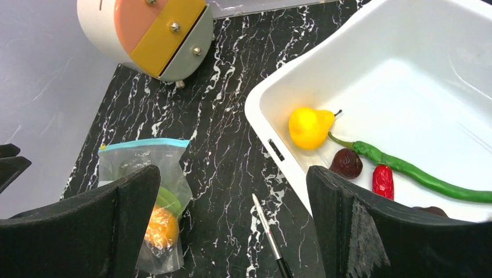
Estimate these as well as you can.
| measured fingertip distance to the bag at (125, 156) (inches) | 17.7 |
